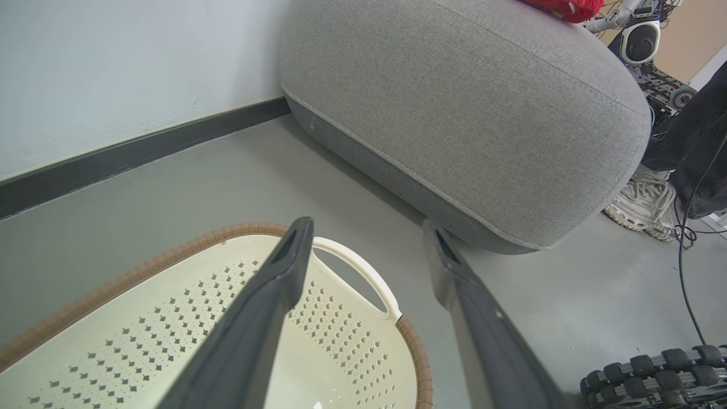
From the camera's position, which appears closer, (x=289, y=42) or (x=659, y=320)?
(x=289, y=42)

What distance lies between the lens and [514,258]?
55.2 centimetres

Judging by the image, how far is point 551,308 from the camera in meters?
0.497

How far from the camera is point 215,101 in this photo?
0.472 meters

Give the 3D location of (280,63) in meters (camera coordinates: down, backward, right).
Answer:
(-0.269, -0.470, -0.146)

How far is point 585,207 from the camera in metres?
0.345

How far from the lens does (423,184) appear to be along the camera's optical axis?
0.429 meters

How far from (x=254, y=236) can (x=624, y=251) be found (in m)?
0.903

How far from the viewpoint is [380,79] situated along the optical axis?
383mm

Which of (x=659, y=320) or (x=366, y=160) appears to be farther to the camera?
(x=659, y=320)

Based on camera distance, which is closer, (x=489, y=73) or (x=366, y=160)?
(x=489, y=73)

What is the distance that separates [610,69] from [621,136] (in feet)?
0.295

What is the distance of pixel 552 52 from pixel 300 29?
347 mm

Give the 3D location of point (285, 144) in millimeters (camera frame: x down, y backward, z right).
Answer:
(-149, -555, -161)

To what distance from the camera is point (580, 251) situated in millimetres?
635

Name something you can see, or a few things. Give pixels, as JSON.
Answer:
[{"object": "cable", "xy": [681, 270]}]

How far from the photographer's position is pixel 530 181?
349 millimetres

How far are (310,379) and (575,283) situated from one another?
1.853ft
